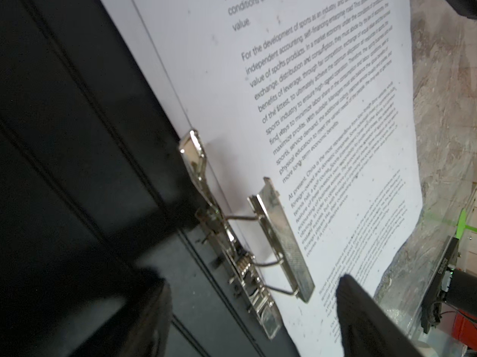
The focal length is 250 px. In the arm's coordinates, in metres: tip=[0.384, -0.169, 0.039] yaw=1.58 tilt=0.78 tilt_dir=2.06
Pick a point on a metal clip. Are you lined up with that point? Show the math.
Metal clip: pixel (243, 257)
Going straight down, the gripper lands at: (217, 265)
Gap right in the image ≈ 0.011 m
Gap up in the image ≈ 0.001 m
Image right, in the arm's axes = (cos(yaw), sin(yaw)) = (cos(1.58), sin(1.58)) = (-0.009, 1.000)
Image up, in the arm's axes = (-sin(yaw), cos(yaw)) = (-1.000, -0.009)
Move = gap right × image right + gap up × image up = 0.011 × (-0.009, 1.000) + 0.001 × (-1.000, -0.009) = (-0.001, 0.011) m
Goal = tip + move = (0.384, -0.169) + (-0.001, 0.011) = (0.383, -0.158) m
Distance to move = √((-0.001)² + 0.011²) = 0.011 m
Lined up (within 0.02 m)? 0.011 < 0.02, so yes
